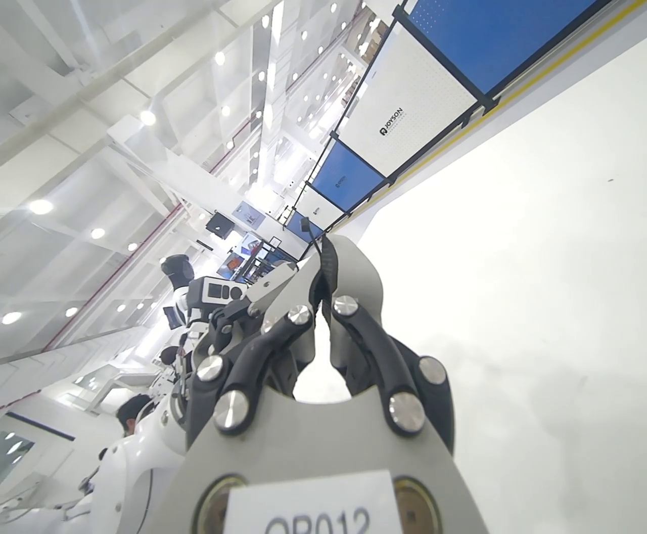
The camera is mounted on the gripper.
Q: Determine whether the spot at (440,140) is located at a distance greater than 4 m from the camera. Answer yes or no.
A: No.
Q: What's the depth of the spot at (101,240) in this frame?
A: It's 5.54 m away.
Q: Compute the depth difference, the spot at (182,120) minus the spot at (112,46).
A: About 1.39 m further away.
